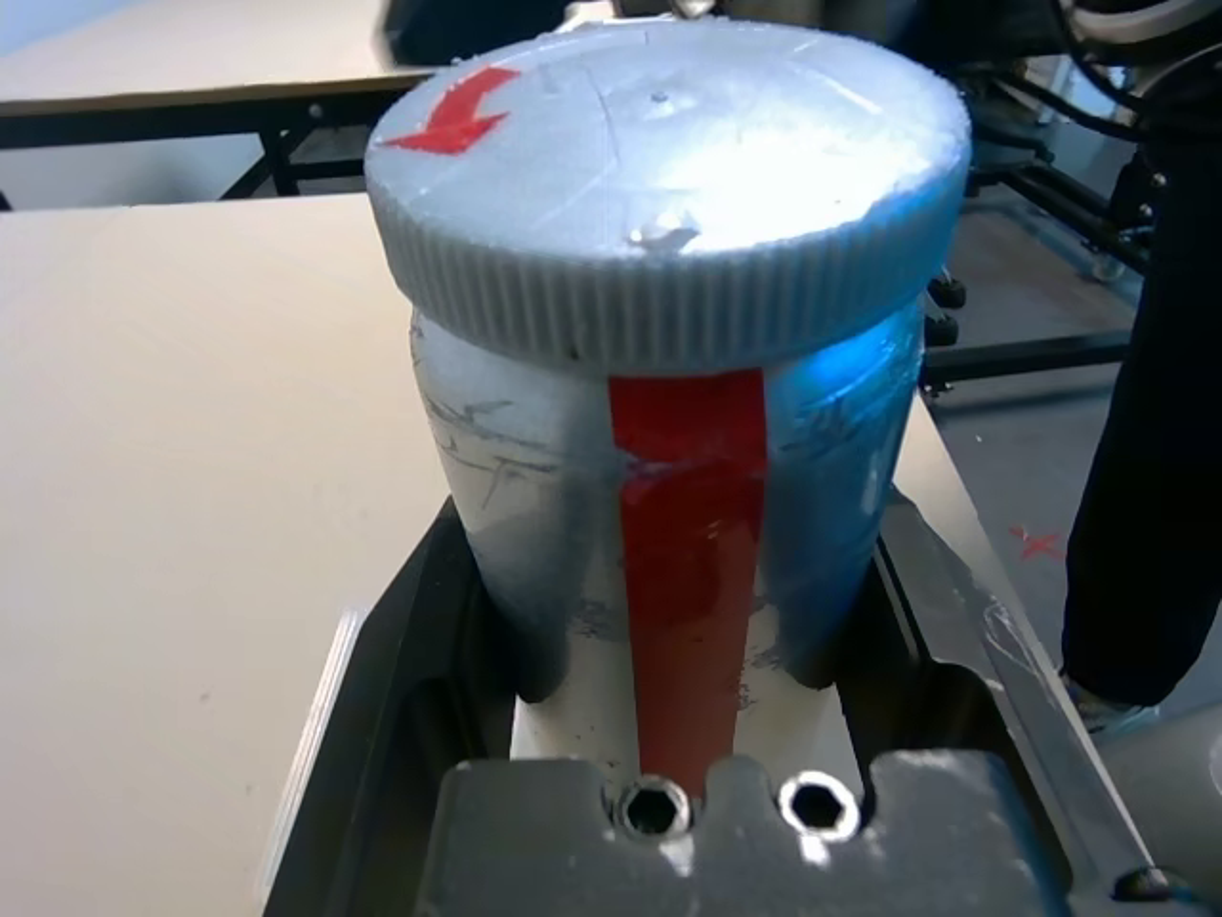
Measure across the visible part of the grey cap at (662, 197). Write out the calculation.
Actual size ≈ 5.7 cm
Edges: (371, 197), (961, 197)
Size in the image = 961 − 371 = 590 px
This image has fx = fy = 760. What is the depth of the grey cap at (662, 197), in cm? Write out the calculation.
Distance from the camera = focal length × actual size / size in the image = 760 × 5.7 / 590 = 7.3 cm
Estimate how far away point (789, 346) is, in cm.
7.0
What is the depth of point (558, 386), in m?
0.08
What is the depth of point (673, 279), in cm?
6.5
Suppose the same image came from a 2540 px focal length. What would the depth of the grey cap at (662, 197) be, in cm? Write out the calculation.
Distance from the camera = focal length × actual size / size in the image = 2540 × 5.7 / 590 = 24.5 cm
